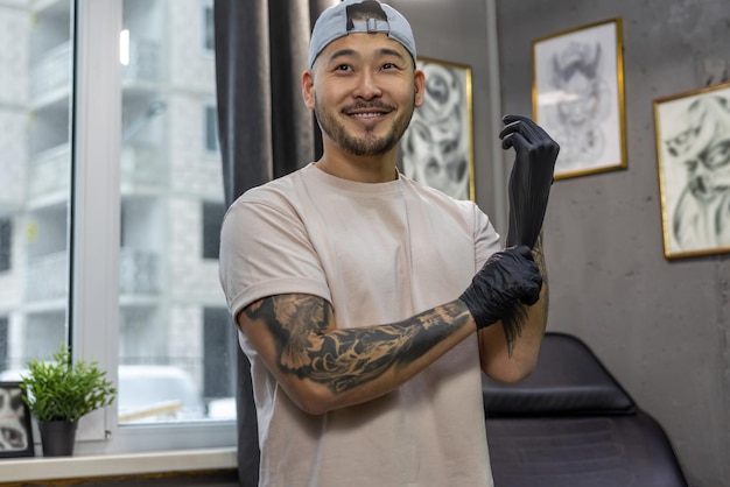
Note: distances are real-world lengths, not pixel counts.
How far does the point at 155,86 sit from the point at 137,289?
601 millimetres

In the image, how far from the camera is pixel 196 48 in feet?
9.53

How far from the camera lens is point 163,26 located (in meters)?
2.85

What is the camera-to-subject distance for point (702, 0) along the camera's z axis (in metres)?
2.84

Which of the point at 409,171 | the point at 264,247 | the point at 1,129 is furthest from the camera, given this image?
the point at 409,171

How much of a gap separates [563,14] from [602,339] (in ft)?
3.52

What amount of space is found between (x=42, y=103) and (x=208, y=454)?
106 cm

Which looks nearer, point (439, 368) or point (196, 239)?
point (439, 368)

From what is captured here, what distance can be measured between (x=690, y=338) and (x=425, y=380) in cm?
155

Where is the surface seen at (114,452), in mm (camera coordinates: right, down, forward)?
(-670, 561, 2576)

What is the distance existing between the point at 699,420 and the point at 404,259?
5.21ft

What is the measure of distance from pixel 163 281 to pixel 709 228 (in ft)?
5.15

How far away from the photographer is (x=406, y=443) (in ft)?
4.74

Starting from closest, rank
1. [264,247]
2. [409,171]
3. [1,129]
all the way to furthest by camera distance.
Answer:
[264,247], [1,129], [409,171]

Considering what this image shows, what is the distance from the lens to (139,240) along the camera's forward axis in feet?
8.94

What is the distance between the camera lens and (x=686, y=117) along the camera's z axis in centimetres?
284

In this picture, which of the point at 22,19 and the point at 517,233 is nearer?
the point at 517,233

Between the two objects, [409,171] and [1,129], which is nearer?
[1,129]

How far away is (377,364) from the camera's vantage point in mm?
1383

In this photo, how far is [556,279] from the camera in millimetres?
3127

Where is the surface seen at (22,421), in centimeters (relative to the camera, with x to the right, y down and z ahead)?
(-86, 45, 242)

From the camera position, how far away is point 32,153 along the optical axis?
2605 mm

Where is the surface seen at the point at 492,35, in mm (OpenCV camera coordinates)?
(447, -728, 3363)
